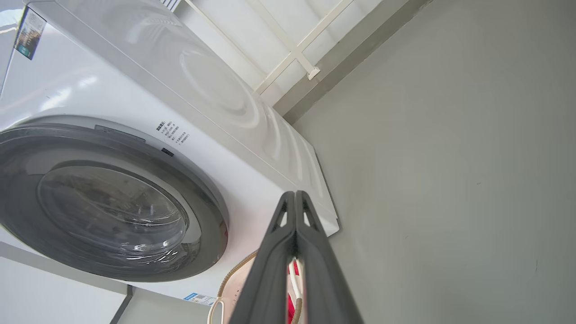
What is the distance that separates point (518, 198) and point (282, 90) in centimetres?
103.7

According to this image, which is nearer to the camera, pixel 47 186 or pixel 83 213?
pixel 47 186

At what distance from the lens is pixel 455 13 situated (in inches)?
27.20

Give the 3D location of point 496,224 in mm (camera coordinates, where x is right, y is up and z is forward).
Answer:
(334, -102, 336)

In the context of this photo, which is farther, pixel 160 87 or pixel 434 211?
pixel 434 211

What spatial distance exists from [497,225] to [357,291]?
272 mm

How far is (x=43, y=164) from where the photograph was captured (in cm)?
35.0

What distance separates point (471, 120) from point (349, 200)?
326mm

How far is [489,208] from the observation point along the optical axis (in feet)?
1.165

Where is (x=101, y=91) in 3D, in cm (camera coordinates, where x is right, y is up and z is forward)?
(-26.6, 9.9, 31.1)

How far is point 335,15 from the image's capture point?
96.5cm

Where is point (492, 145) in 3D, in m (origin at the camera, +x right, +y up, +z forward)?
(0.391, 0.029, 0.404)

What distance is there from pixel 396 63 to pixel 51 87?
0.909 m

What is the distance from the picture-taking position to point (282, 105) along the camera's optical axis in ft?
3.759

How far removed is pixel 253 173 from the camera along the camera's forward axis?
417 millimetres

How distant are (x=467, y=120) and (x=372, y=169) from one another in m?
0.233

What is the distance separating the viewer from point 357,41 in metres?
0.968

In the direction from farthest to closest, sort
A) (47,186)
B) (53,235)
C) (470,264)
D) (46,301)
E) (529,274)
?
(46,301) > (53,235) > (47,186) > (470,264) > (529,274)

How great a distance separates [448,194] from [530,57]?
34.8 centimetres

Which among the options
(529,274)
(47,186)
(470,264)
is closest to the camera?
(529,274)

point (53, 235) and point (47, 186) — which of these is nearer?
point (47, 186)

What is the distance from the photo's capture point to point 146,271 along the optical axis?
0.537 metres

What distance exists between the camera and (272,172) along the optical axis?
46.1cm
